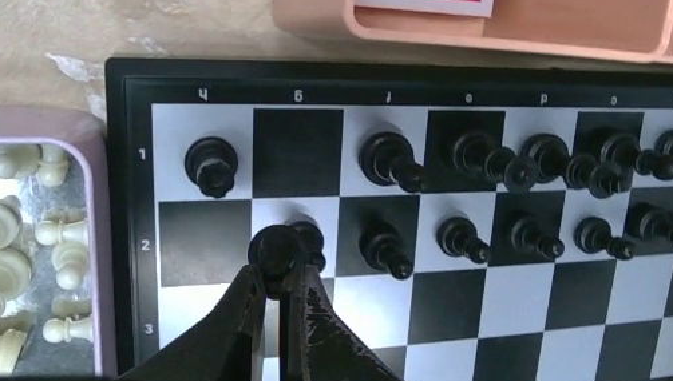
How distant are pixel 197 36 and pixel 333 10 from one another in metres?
0.09

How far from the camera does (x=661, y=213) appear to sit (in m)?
0.24

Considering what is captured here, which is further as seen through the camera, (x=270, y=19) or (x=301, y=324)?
(x=270, y=19)

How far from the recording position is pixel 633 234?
0.808 ft

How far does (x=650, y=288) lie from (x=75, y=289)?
0.24 meters

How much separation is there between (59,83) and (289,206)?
8.7 centimetres

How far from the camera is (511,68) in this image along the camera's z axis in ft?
0.70

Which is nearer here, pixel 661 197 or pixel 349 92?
pixel 349 92

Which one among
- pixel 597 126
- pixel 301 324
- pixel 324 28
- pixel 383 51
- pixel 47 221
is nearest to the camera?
pixel 301 324

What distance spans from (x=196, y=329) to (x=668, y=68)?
22.5cm

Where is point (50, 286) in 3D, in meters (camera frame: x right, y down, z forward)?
(-0.101, 0.034, 0.198)

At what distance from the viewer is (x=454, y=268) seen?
0.749 feet

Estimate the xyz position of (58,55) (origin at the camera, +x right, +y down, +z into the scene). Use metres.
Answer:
(-0.092, -0.044, 0.184)

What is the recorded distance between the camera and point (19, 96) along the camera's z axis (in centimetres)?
18.4

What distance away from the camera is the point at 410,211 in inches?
8.51

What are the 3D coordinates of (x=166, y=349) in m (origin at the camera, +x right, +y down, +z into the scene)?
(-0.027, 0.025, 0.091)

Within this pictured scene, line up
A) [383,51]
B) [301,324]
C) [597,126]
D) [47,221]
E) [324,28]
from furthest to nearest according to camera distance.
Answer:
[597,126], [383,51], [47,221], [324,28], [301,324]

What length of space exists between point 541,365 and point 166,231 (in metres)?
0.17

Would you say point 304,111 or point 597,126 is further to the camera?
point 597,126

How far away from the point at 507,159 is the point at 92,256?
0.13 metres

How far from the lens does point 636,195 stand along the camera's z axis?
243 mm

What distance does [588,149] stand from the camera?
0.756 feet

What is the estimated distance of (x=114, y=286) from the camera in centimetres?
19.5
